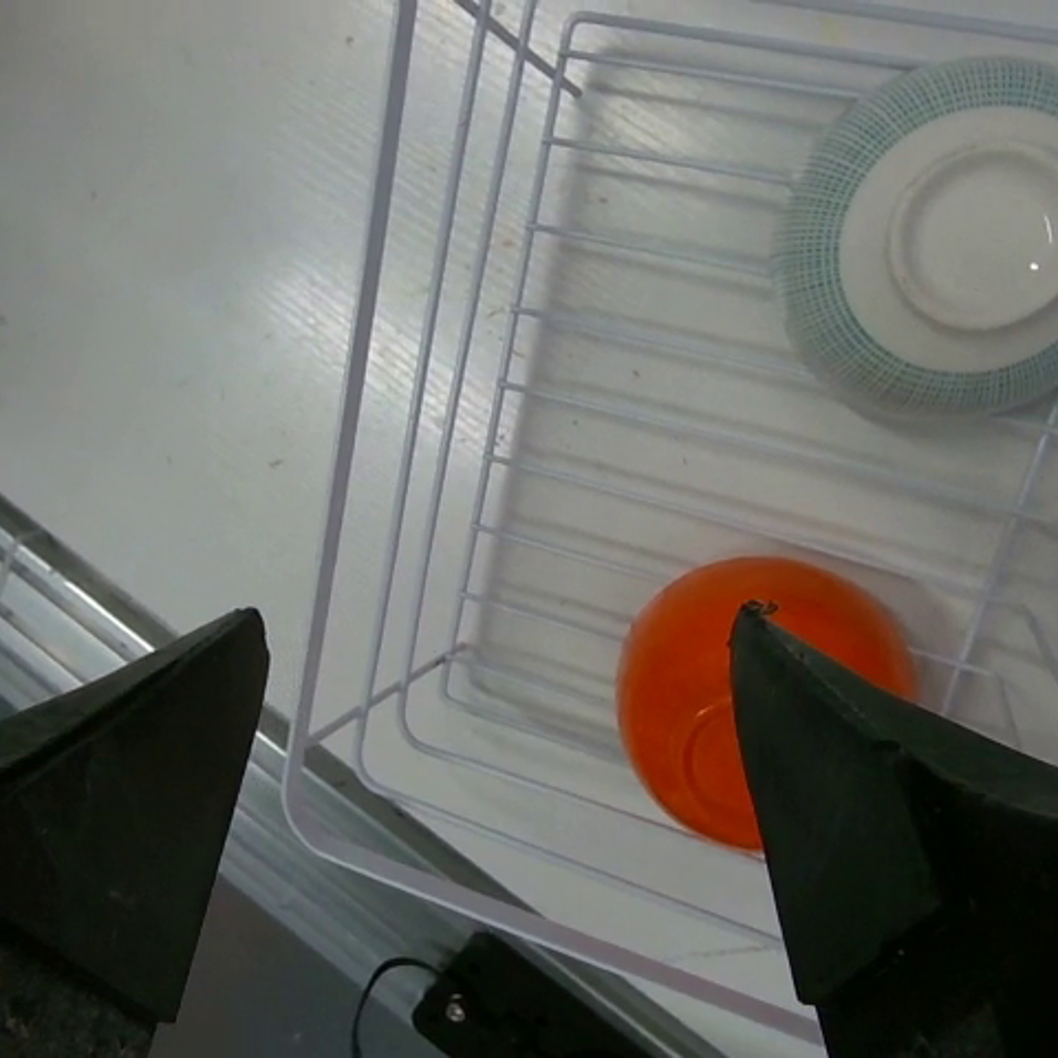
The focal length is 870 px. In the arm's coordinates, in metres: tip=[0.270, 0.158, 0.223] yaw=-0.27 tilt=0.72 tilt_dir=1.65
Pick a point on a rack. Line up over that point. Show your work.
Rack: at (618, 424)
Where the gripper would land: (669, 466)
Gap right in the picture ~ -0.020 m
Gap up in the picture ~ 0.016 m
Picture right, in the arm's axes = (cos(yaw), sin(yaw)) = (cos(-0.27), sin(-0.27)) = (0.964, -0.267)
Picture up, in the arm's axes = (-sin(yaw), cos(yaw)) = (0.267, 0.964)
Move = gap right * picture right + gap up * picture up = -0.020 * (0.964, -0.267) + 0.016 * (0.267, 0.964) = (-0.015, 0.021) m
New position = tip + move = (0.270, 0.158) + (-0.015, 0.021) = (0.255, 0.179) m
Length of the move = sqrt((-0.015)**2 + 0.021**2) = 0.026 m
Lined up before the move (within 0.02 m)? 0.026 >= 0.02, so no
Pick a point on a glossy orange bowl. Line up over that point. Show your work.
Glossy orange bowl: at (675, 684)
Where the gripper would land: (669, 466)
Gap right in the picture ~ 0.014 m
Gap up in the picture ~ -0.063 m
Picture right, in the arm's axes = (cos(yaw), sin(yaw)) = (cos(-0.27), sin(-0.27)) = (0.964, -0.267)
Picture up, in the arm's axes = (-sin(yaw), cos(yaw)) = (0.267, 0.964)
Move = gap right * picture right + gap up * picture up = 0.014 * (0.964, -0.267) + (-0.063) * (0.267, 0.964) = (-0.003, -0.064) m
New position = tip + move = (0.270, 0.158) + (-0.003, -0.064) = (0.267, 0.094) m
Length of the move = sqrt((-0.003)**2 + (-0.064)**2) = 0.064 m
Lined up before the move (within 0.02 m)? 0.064 >= 0.02, so no
